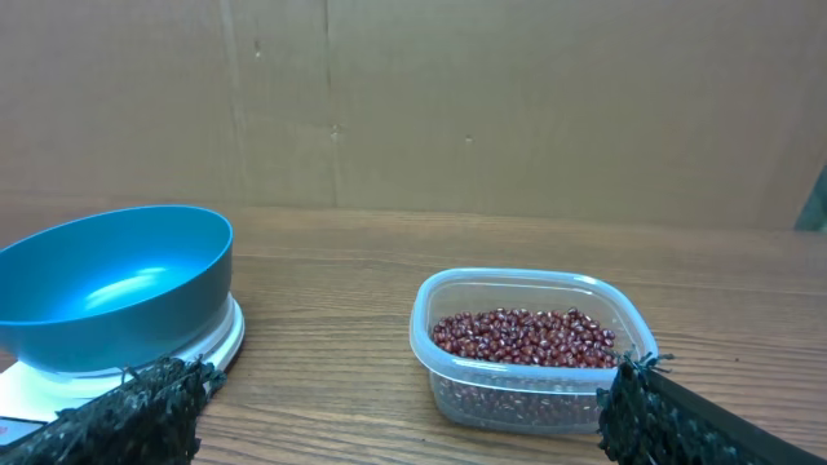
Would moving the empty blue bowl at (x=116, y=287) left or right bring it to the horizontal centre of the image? right
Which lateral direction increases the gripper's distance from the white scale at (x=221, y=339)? right
